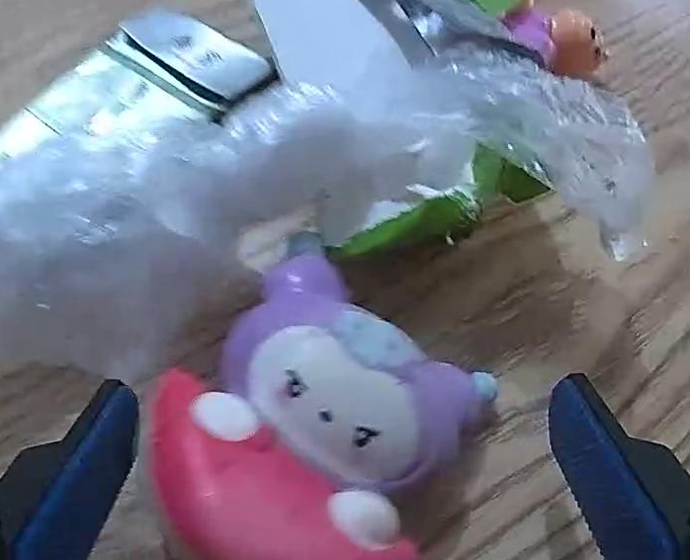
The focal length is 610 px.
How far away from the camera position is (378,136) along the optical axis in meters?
0.128

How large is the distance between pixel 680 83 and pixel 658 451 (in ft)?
0.660

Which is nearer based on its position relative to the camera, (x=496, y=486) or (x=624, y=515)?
(x=624, y=515)

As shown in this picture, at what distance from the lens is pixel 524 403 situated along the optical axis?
0.153m

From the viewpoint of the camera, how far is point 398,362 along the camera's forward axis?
0.116 metres

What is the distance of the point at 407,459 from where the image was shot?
4.40 inches

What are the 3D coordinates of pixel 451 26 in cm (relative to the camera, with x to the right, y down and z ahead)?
(2.9, -6.9, 15.5)

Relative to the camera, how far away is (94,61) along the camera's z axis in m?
0.182

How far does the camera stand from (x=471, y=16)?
6.19 inches

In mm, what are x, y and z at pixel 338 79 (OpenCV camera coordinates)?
(-2, -53, 154)

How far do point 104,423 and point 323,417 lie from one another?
1.57 inches

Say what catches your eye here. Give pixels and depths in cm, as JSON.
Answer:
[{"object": "pink-and-purple toy", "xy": [325, 453], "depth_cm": 10.8}, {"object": "green wrapper", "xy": [424, 216], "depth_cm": 12.9}]

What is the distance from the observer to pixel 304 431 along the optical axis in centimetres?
10.9

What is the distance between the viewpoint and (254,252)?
165mm

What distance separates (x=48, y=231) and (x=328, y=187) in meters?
0.062

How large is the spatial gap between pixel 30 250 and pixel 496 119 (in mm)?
105

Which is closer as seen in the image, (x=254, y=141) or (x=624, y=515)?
(x=624, y=515)

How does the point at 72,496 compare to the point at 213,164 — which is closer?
the point at 72,496
